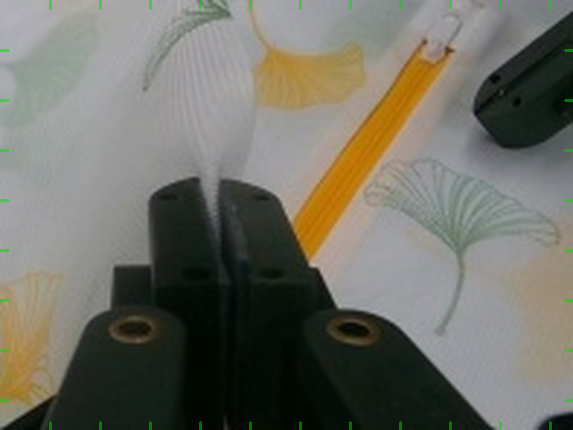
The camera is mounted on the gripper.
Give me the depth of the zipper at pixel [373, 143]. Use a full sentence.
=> Seen from the camera, the zipper at pixel [373, 143] lies at a depth of 21.4 centimeters.
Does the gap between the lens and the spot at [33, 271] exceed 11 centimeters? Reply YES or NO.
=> YES
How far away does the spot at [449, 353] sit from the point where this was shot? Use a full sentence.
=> In this image, the depth of the spot at [449, 353] is roughly 17.8 centimeters.
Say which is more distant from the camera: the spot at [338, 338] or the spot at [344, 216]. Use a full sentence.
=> Checking the spot at [338, 338] against the spot at [344, 216], the farther from the camera turns out to be the spot at [344, 216].
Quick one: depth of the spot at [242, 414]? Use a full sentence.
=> The distance from the camera to the spot at [242, 414] comes out to 8.6 centimeters.
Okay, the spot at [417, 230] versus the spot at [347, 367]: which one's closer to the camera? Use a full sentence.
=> Measured from the camera, the closer of the spot at [417, 230] and the spot at [347, 367] is the spot at [347, 367].
